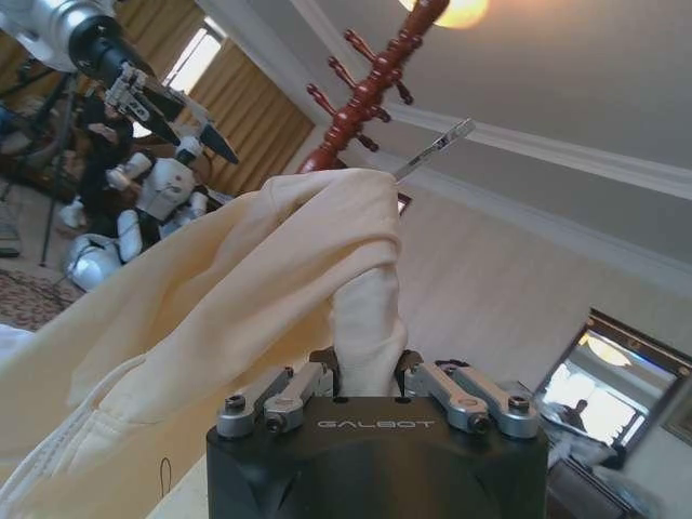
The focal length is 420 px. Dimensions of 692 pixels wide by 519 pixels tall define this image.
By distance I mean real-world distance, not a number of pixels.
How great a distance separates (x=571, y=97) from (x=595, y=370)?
6.512 ft

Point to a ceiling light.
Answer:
(460, 12)

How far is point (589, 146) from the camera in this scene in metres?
2.831

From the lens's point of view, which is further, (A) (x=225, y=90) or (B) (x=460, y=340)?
(A) (x=225, y=90)

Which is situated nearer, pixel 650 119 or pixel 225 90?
pixel 650 119

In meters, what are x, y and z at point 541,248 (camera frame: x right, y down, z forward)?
(1.852, -0.133, 3.888)

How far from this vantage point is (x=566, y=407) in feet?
10.400

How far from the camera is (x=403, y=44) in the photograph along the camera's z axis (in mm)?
1116

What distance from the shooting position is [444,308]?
4.219 metres

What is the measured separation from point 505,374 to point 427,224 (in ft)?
6.274

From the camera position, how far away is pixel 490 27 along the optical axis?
95.91 inches

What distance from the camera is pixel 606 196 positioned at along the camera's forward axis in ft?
9.836

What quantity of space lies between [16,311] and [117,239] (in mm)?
938

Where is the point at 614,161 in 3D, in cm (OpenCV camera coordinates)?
(179.4, -66.0, 274.2)

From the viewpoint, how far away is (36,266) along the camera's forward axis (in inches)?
91.95

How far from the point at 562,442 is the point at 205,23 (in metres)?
5.258

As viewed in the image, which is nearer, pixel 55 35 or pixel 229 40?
pixel 55 35

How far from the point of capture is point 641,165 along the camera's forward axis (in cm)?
261.6
